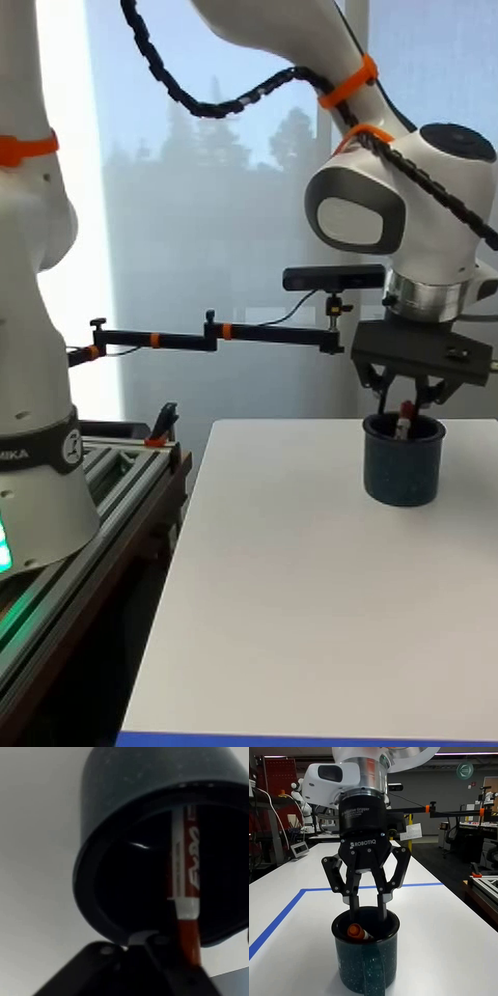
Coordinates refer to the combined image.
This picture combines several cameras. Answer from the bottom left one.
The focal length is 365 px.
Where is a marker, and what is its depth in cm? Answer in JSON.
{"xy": [185, 869], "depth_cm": 17.7}
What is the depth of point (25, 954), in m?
0.32
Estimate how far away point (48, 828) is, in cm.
23.7
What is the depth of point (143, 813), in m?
0.13
